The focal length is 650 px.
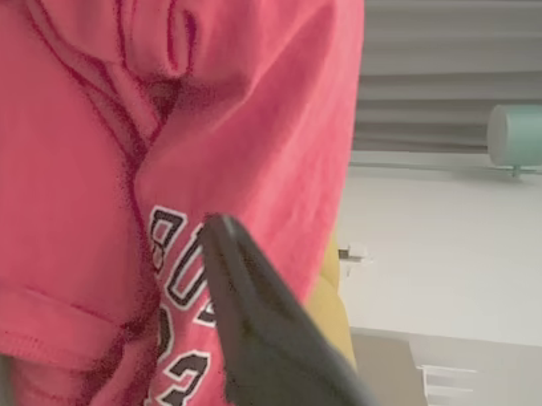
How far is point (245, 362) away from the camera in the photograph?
0.088 metres

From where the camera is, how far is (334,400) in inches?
3.05

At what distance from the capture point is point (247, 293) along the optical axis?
92 millimetres

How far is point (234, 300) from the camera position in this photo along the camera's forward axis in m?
0.091
